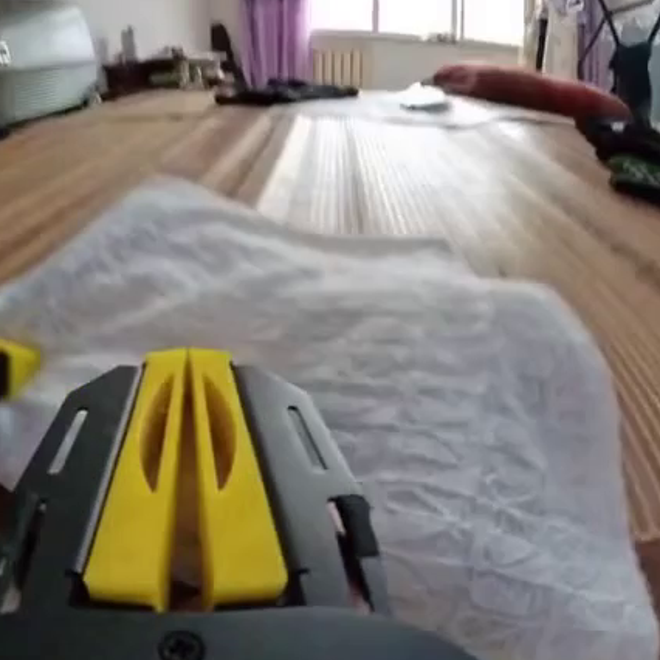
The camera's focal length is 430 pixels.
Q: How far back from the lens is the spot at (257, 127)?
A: 1.29 m
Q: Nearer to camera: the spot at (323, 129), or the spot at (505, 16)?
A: the spot at (323, 129)
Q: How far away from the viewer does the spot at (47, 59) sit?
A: 2.10 m
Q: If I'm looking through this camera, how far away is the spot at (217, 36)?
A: 5.27 m
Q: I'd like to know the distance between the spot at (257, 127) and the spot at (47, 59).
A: 2.10 m
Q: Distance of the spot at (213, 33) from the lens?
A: 5.22 m
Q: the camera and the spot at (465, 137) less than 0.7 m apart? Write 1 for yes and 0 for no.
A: 0
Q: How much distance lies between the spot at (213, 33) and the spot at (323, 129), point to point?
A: 5.50 m
